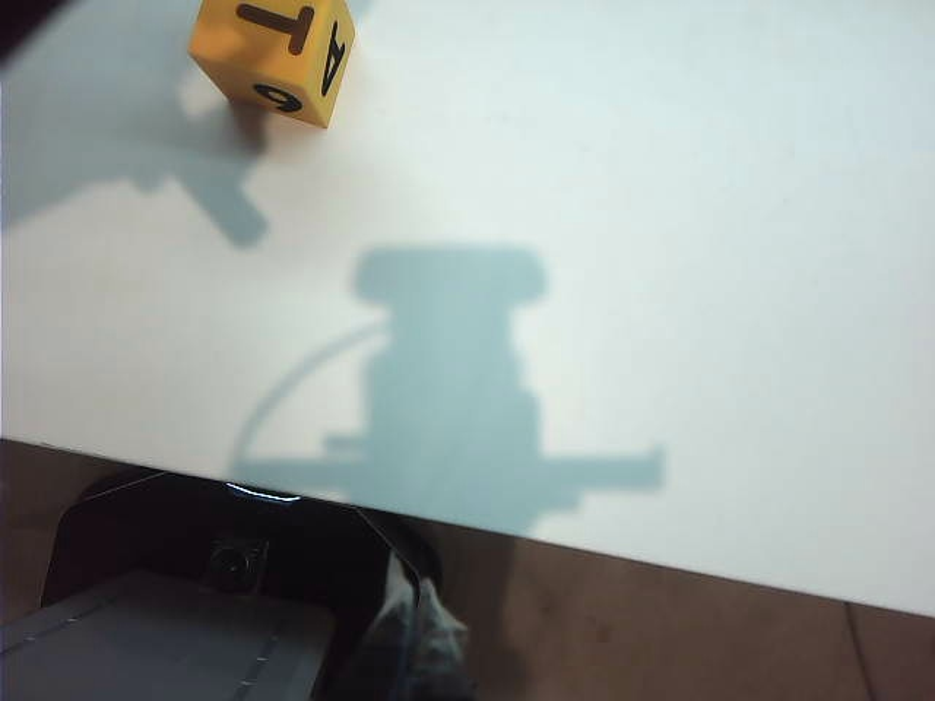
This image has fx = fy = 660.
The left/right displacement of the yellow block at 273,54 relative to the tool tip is 0.08 m to the left.
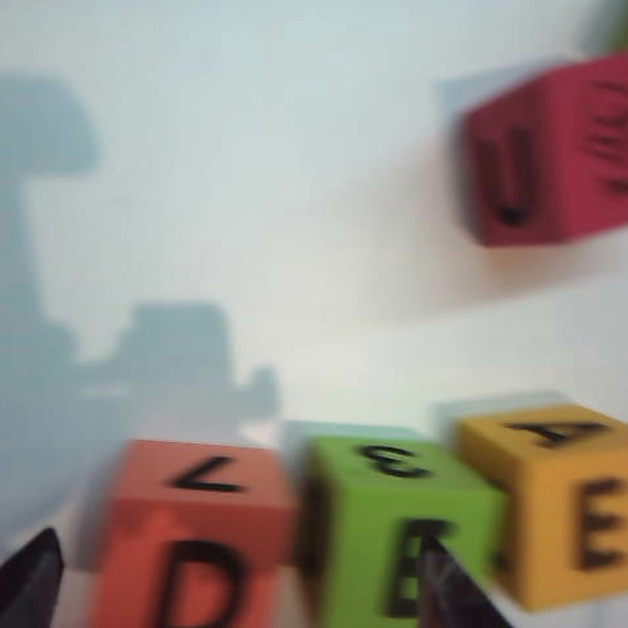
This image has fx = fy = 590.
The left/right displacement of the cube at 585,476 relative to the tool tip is 0.10 m to the right.
